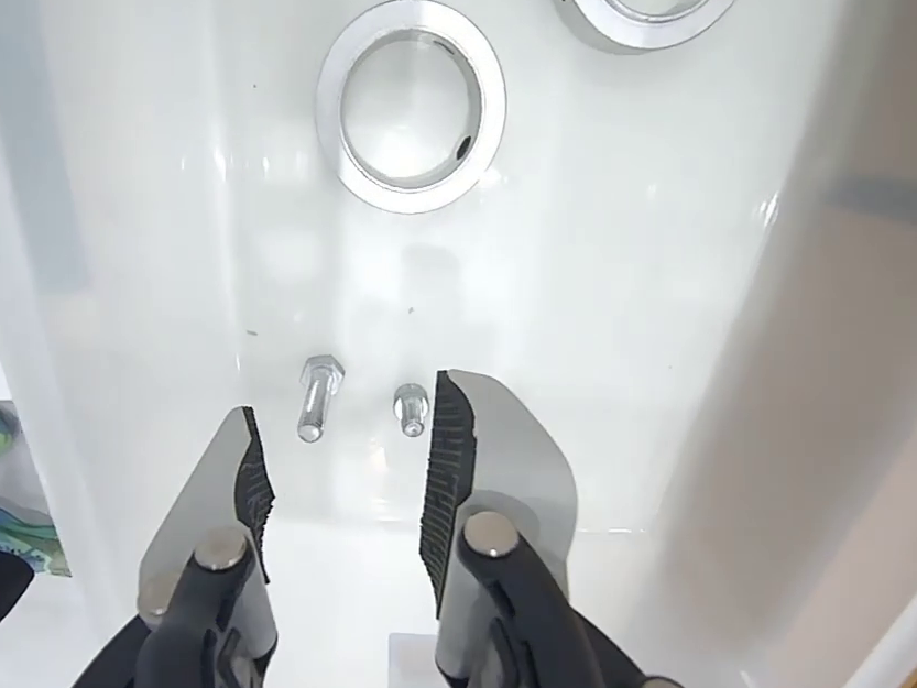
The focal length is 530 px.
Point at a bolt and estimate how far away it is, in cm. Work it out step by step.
Position in the image: (321, 377)
Opposite edges: (299, 437), (330, 354)
Span in the image = √((330 − 299)² + (437 − 354)²) = 89 px
True span ≈ 3.0 cm
Distance = focal length × true span / span in the image = 530 × 3.0 / 89 = 17.9 cm
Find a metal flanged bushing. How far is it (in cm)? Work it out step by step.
Position in the image: (429, 21)
Opposite edges: (316, 105), (505, 105)
Span in the image = 505 − 316 = 189 px
True span ≈ 4.9 cm
Distance = focal length × true span / span in the image = 530 × 4.9 / 189 = 13.7 cm
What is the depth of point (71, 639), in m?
1.290
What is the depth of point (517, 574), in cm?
8.2
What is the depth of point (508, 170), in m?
0.153
